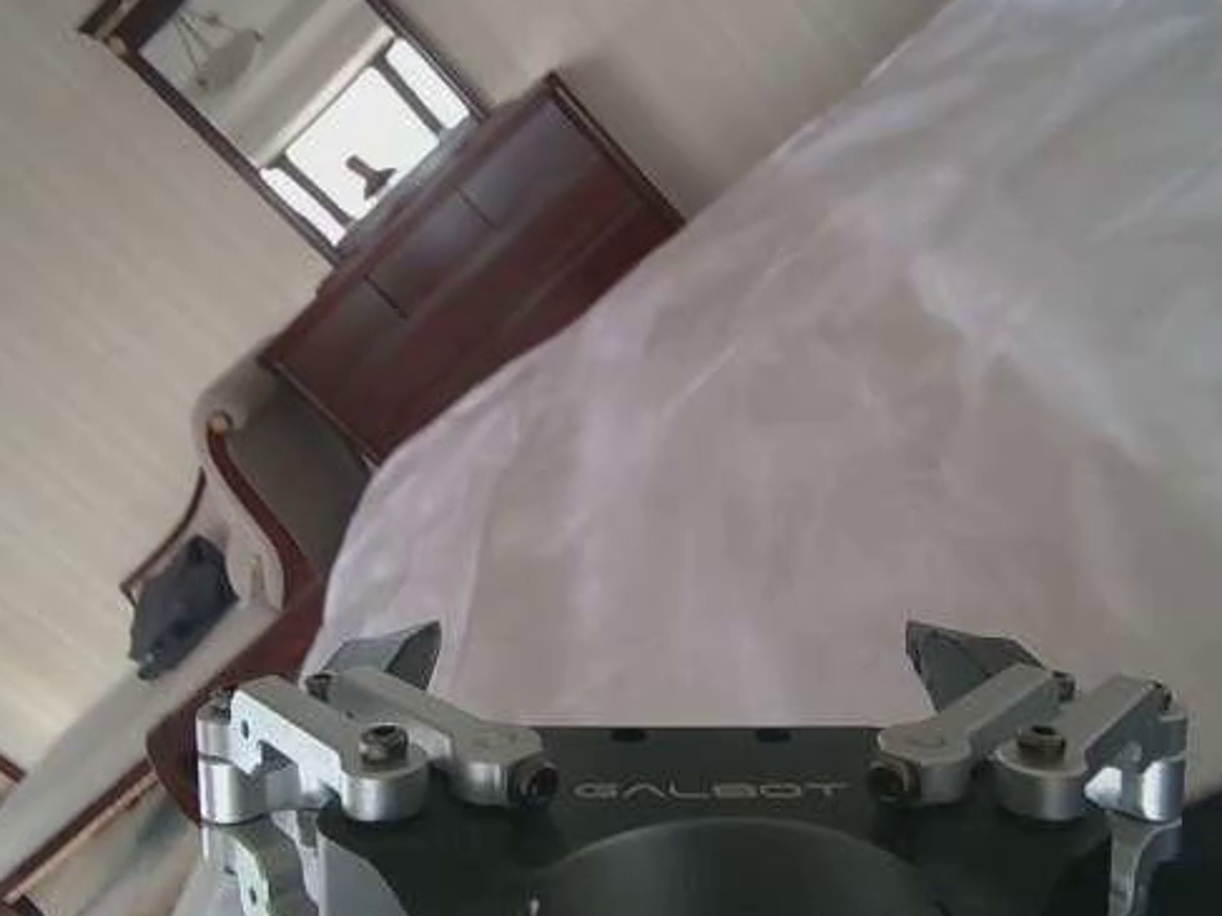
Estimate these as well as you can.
1. The length of the black fabric @ [184, 598] is what, in m? Round it.
0.4 metres
2. Quick one: depth of the black fabric @ [184, 598], in m? Round it.
2.9 metres
